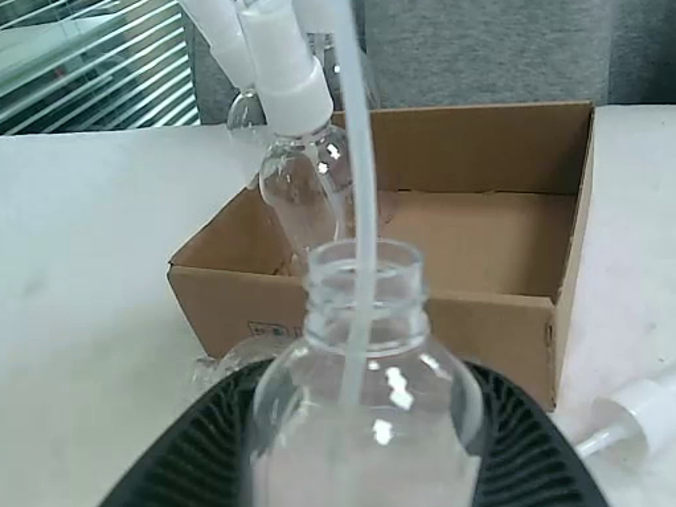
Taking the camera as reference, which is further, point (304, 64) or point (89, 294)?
point (89, 294)

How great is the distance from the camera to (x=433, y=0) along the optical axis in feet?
1.284

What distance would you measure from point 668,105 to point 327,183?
280 mm

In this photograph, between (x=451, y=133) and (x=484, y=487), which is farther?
(x=451, y=133)

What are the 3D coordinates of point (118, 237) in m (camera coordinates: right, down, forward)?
(-0.137, -0.010, 0.385)

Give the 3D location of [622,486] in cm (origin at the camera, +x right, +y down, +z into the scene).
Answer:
(9.1, 7.5, 18.4)

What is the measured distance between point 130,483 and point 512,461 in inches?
2.31

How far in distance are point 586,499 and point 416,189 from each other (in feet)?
0.909

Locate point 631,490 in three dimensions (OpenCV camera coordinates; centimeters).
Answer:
(9.4, 7.5, 18.2)

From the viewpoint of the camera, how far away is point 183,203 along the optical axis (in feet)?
1.322

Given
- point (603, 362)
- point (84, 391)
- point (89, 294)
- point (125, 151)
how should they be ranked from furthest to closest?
1. point (125, 151)
2. point (89, 294)
3. point (84, 391)
4. point (603, 362)

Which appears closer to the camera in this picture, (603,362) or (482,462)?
(482,462)

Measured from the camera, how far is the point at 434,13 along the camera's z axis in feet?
1.299

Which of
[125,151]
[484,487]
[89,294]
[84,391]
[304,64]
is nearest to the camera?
[484,487]

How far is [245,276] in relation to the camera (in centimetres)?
22.4

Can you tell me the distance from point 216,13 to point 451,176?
15.9cm

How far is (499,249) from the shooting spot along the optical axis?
0.960ft

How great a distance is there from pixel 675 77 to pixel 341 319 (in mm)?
395

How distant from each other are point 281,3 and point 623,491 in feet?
0.596

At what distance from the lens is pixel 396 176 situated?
13.67 inches

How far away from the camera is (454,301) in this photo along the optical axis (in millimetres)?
194

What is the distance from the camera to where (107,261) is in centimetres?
36.3

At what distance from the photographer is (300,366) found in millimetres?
109
